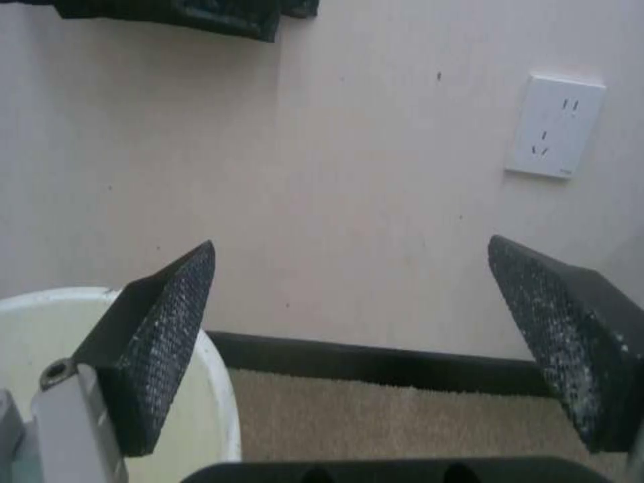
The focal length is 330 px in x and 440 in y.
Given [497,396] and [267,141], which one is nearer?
[267,141]

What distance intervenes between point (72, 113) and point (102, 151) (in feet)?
0.146

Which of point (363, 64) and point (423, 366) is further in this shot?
point (423, 366)

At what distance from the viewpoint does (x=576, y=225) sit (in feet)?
1.454

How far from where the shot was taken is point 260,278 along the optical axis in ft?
1.603

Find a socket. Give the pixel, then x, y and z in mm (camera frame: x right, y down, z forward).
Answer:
(555, 125), at (274, -103, 383)

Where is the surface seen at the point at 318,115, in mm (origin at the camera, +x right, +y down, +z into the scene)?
(-7, -113, 391)

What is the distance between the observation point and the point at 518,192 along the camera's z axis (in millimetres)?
421

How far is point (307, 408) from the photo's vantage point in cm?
51.0

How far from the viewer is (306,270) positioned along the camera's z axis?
0.479 metres

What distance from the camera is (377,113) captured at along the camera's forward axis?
0.388 meters

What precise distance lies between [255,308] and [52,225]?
0.303 metres

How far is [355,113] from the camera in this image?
1.276 ft

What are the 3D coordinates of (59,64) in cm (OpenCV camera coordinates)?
(-31.3, -15.7, 38.0)

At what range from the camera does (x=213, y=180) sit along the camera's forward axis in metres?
0.430

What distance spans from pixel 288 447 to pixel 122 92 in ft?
1.351

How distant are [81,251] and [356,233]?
1.341ft
